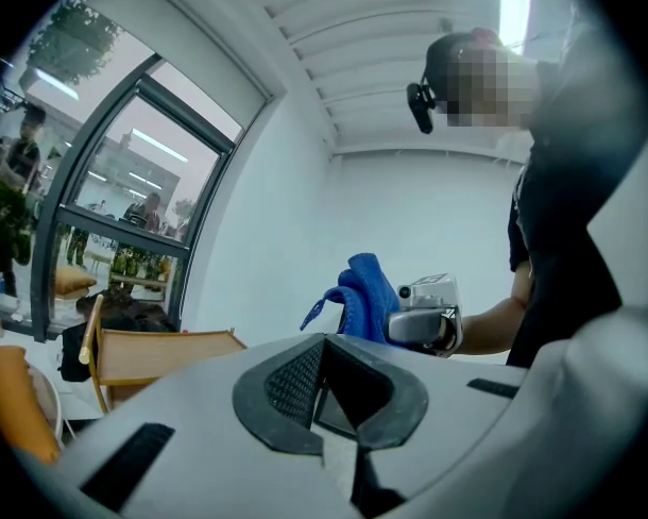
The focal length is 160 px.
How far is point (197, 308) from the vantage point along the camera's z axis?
746mm

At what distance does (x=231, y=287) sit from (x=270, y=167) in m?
0.880

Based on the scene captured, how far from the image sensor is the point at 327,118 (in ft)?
4.805

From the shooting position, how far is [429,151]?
4.847 ft

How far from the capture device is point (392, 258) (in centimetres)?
142.5

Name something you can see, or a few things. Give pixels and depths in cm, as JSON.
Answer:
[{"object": "cloth", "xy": [362, 297], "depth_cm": 13.0}]

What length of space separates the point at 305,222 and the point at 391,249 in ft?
2.874

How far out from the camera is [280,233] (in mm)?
1276

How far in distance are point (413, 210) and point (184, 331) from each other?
2103mm

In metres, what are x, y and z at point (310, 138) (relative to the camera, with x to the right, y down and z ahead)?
(-0.130, -1.227, 1.403)

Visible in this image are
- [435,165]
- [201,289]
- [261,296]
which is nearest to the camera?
[201,289]

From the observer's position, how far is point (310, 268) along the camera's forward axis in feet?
5.479

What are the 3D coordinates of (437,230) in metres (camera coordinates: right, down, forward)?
(1.069, -0.276, 1.331)

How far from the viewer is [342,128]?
1.621 m

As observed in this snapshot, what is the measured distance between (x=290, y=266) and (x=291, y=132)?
1189mm

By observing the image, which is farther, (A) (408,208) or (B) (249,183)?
(A) (408,208)

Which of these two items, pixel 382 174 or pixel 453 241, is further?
pixel 382 174

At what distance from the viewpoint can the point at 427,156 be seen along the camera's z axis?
147.6 cm
